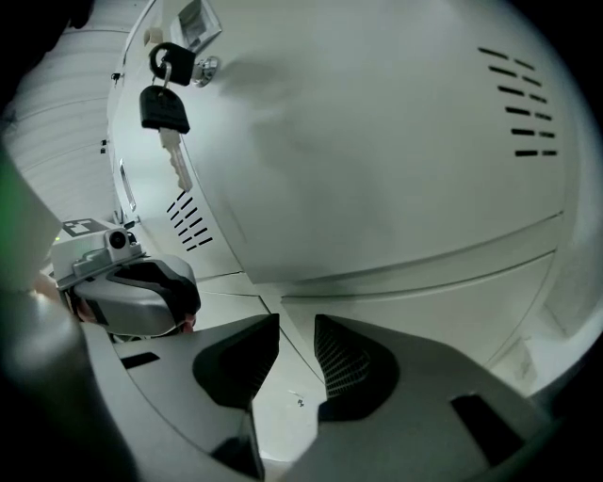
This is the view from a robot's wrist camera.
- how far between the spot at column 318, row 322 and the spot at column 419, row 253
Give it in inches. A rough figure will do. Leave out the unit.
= 3
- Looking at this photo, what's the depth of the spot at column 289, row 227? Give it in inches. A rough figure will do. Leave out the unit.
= 3
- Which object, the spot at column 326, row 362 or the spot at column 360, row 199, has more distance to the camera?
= spot at column 326, row 362
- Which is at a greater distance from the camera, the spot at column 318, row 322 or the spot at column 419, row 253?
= spot at column 318, row 322
